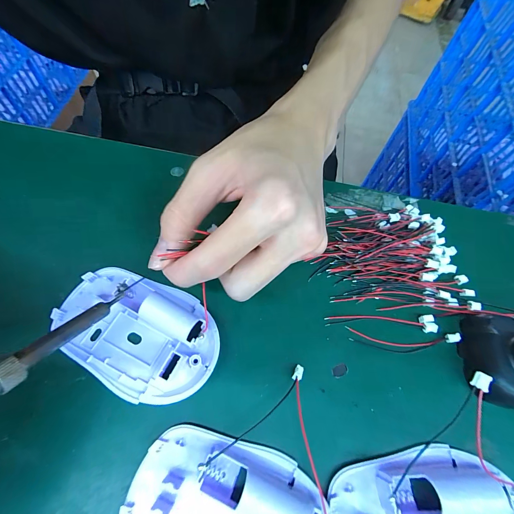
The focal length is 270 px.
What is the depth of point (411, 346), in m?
0.16
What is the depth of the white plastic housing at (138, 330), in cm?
15.5
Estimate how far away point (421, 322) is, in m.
0.17
